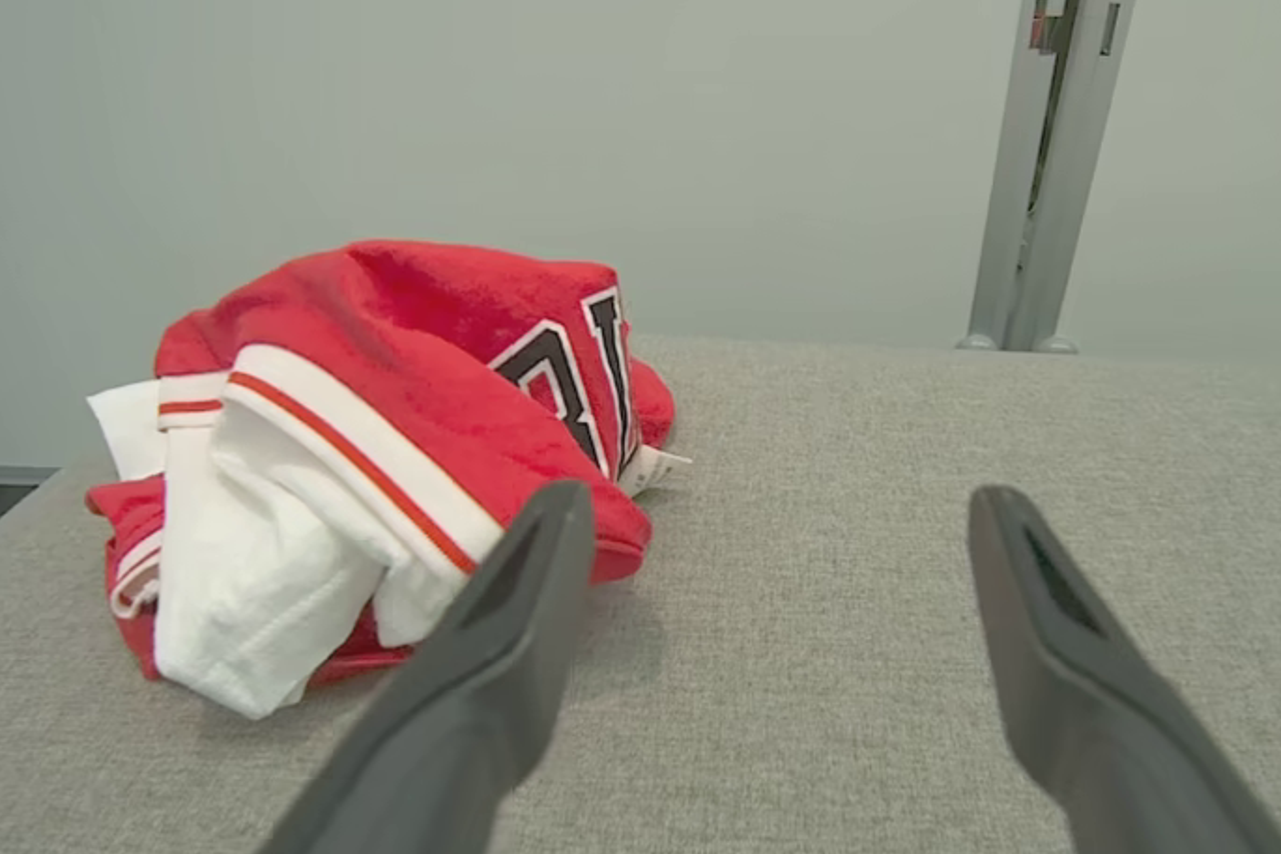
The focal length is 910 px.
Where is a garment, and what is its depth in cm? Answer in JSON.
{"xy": [406, 380], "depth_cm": 22.5}
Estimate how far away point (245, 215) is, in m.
0.71
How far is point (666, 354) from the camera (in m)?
0.43
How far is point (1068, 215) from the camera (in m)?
0.71
